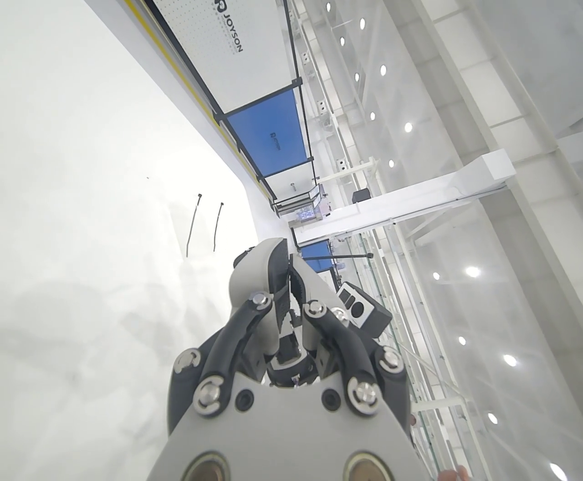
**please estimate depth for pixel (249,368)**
Close to 8.2 cm.

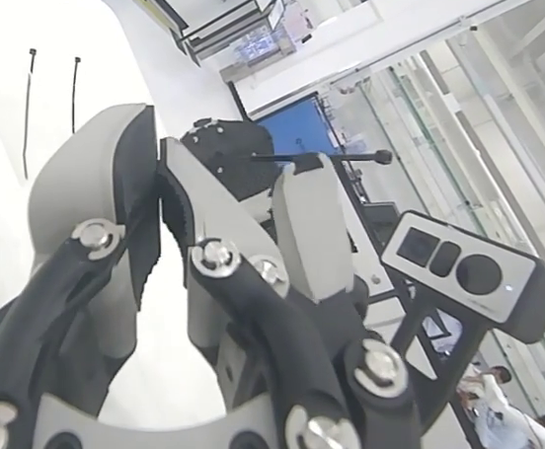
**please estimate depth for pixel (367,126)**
Close to 523.5 cm.

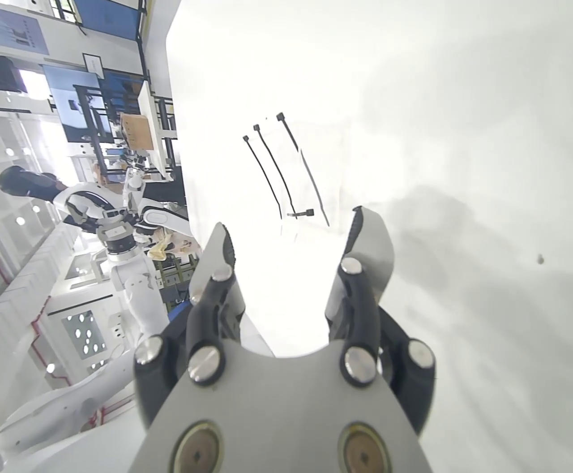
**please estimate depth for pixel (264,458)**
Close to 4.2 cm.

